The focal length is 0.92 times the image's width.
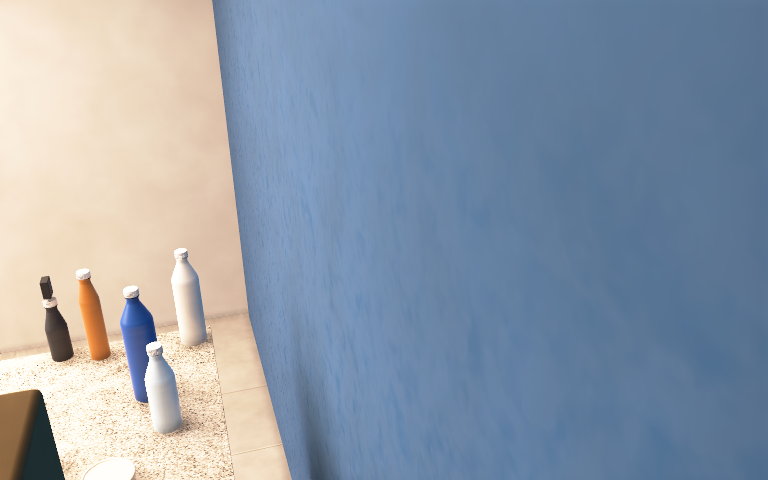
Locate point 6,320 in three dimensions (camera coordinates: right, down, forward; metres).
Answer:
(-1.971, 0.420, 3.705)

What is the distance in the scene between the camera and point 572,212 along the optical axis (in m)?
0.47

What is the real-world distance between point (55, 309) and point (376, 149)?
1.33 meters

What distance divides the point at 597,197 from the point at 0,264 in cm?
377.1

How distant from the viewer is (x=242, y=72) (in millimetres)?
2453

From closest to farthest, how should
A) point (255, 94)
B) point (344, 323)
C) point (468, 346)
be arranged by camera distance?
point (468, 346) → point (344, 323) → point (255, 94)

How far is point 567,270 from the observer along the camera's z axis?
489mm

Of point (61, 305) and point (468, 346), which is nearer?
point (468, 346)

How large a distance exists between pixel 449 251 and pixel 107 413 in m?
1.31

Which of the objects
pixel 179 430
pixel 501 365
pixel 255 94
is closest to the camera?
pixel 501 365

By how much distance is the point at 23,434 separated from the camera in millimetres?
142

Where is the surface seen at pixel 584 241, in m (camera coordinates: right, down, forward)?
(0.131, 0.001, 0.462)

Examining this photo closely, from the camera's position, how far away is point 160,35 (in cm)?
339.9

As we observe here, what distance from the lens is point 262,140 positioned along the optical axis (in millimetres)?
2158

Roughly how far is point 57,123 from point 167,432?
2.30 metres

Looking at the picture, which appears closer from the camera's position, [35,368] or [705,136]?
[705,136]

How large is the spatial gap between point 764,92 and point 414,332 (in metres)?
0.61

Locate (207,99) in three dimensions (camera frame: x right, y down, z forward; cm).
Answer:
(-88.9, -70.8, 357.6)

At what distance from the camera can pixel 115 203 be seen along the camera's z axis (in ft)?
11.94

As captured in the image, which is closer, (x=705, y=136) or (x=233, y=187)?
(x=705, y=136)

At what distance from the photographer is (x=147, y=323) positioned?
1677 mm

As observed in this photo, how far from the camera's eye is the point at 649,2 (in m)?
0.37

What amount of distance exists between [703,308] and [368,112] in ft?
2.08
